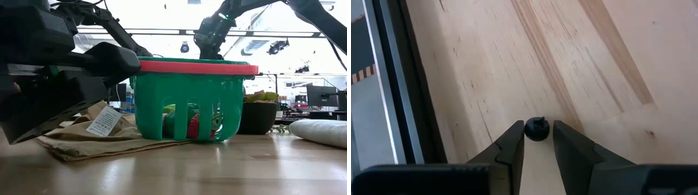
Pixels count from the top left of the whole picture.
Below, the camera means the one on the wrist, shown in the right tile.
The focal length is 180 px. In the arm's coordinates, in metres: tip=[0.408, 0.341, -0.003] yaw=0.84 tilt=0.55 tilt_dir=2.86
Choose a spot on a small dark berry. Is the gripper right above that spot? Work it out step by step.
Small dark berry: pixel (536, 129)
Going straight down, the gripper lands at: (541, 129)
Error right in the picture ≈ -0.001 m
Error up in the picture ≈ 0.000 m
Picture right, in the arm's axes = (cos(yaw), sin(yaw)) = (cos(0.84), sin(0.84)) = (0.667, 0.745)
Picture up, in the arm's axes = (-sin(yaw), cos(yaw)) = (-0.745, 0.667)
Move = error right × picture right + error up × picture up = -0.001 × (0.667, 0.745) + 0.000 × (-0.745, 0.667) = (-0.001, -0.001) m
Goal = tip + move = (0.408, 0.341) + (-0.001, -0.001) = (0.407, 0.340) m
Distance to move = √((-0.001)² + (-0.001)²) = 0.001 m
Lined up (within 0.02 m)? 0.001 < 0.02, so yes
